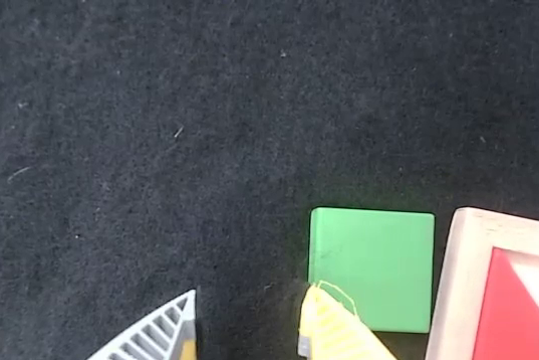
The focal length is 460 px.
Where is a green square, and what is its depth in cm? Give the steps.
Position in the image: (372, 266)
Opposite edges: (308, 267), (433, 272)
Apparent size = sqrt((433 - 308)**2 + (272 - 267)**2) = 125 px
Real size ~ 3.5 cm
Distance = focal length * real size / apparent size = 460 * 3.5 / 125 = 12.9 cm
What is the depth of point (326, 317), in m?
0.110
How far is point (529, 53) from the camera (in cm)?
14.2
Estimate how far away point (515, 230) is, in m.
0.136
